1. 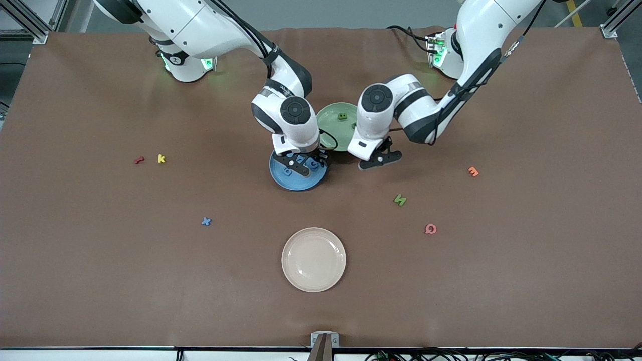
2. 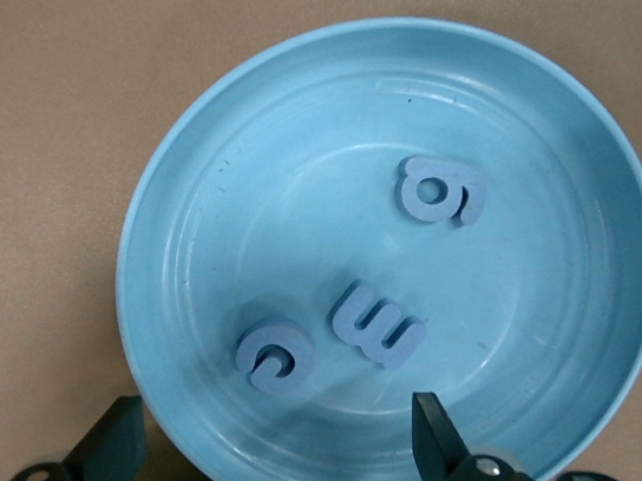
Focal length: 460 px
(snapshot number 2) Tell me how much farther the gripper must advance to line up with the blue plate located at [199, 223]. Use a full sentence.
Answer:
Depth-wise, along the approach, the blue plate located at [199, 223] lies in front of the fingers by 0.020 metres.
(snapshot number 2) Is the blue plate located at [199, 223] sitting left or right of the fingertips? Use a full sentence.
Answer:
With the gripper as reference, the blue plate located at [199, 223] sits to the left.
